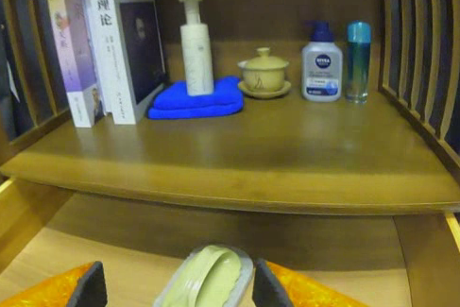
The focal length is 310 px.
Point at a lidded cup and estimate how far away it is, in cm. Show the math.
Location: (264, 73)
Endpoints: (240, 74), (286, 72)
Span in pixels = √((286 − 240)² + (74 − 72)²) = 46 px
True span ≈ 7.0 cm
Depth = focal length × true span / span in pixels = 310 × 7.0 / 46 = 47.2 cm
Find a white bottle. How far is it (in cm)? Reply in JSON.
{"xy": [321, 63], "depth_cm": 41.2}
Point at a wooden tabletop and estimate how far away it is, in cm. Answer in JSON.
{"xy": [235, 157], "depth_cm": 32.4}
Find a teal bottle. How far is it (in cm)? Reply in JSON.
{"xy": [358, 60], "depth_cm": 39.9}
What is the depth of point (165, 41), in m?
0.55
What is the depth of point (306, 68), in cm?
42.7
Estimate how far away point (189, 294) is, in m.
0.24
